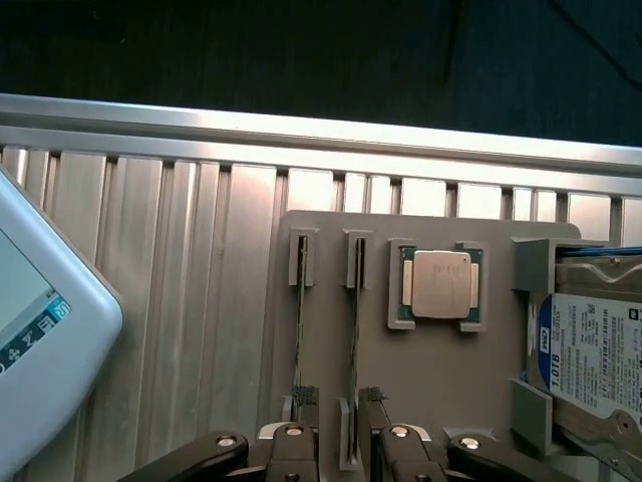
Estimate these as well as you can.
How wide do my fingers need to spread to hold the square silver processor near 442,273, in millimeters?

Close to 38 mm.

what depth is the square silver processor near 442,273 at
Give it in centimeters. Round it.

About 25 cm.

